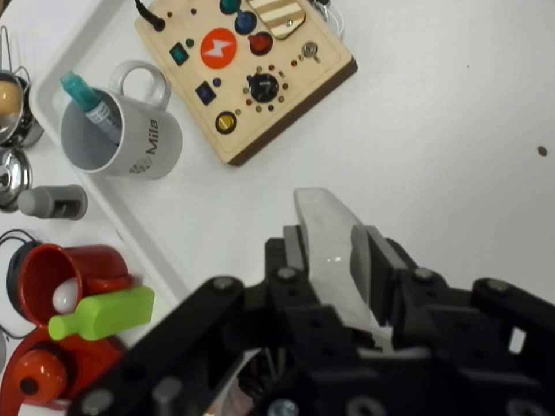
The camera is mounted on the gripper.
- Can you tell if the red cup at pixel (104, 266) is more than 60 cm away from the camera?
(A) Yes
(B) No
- (B)
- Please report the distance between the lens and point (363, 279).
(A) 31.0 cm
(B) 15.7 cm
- (B)
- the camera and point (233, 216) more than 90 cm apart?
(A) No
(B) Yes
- (A)
